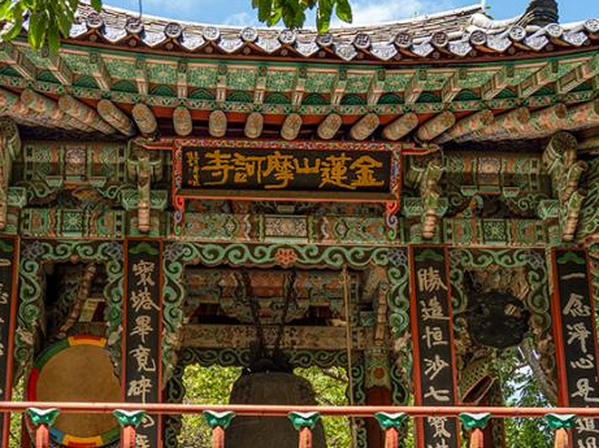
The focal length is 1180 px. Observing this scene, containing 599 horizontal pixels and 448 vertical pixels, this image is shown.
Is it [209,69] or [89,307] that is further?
[89,307]

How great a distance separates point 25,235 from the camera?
8659mm

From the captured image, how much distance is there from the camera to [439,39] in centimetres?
774

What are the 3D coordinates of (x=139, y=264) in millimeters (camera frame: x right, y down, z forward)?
(-1173, 296, 8610)

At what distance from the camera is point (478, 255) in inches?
355

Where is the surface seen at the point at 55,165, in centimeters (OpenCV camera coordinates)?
(-182, -43, 870)

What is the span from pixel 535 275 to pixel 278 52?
2.78 meters

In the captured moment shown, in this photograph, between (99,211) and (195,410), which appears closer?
(195,410)

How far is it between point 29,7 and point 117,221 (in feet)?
11.1

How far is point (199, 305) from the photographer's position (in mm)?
11195

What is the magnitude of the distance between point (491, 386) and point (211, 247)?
3.75m

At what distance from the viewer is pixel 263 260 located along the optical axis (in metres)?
8.88

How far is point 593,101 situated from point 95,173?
3624 millimetres

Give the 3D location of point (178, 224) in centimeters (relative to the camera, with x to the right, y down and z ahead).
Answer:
(-90, 0, 875)

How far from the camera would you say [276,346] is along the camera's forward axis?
1015 centimetres

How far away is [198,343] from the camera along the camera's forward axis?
1139 centimetres

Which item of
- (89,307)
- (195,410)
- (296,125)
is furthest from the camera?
(89,307)

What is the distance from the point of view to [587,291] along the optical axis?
889 cm

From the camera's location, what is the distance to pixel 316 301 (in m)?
11.2

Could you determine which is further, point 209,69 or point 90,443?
point 90,443

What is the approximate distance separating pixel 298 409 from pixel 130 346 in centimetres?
194

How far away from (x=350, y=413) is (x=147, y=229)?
2441 millimetres

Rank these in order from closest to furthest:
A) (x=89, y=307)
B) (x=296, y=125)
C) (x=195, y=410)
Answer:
(x=195, y=410) < (x=296, y=125) < (x=89, y=307)
